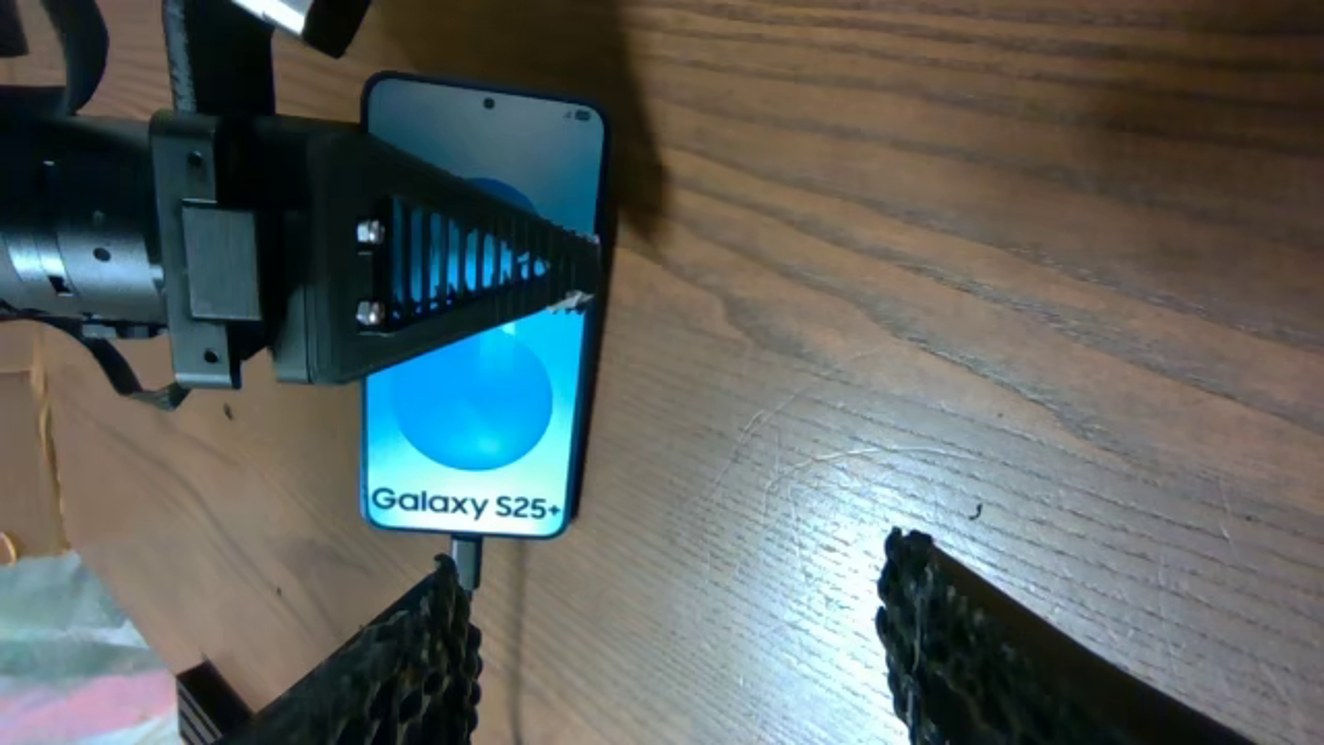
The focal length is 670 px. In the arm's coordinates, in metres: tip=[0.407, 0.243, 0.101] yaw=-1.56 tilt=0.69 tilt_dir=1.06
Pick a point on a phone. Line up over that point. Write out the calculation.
Phone: pixel (476, 410)
Where the gripper would land: (888, 464)
Error right in the image ≈ -0.130 m
Error up in the image ≈ 0.005 m
Image right, in the arm's axes = (cos(yaw), sin(yaw)) = (cos(-1.56), sin(-1.56)) = (0.011, -1.000)
Image up, in the arm's axes = (-sin(yaw), cos(yaw)) = (1.000, 0.011)
Move = error right · image right + error up · image up = -0.130 · (0.011, -1.000) + 0.005 · (1.000, 0.011) = (0.004, 0.130) m
Target = tip + move = (0.407, 0.243) + (0.004, 0.130) = (0.411, 0.373) m
Distance to move = √(0.004² + 0.130²) = 0.130 m
Lined up before moving (within 0.02 m)? 0.130 ≥ 0.02, so no
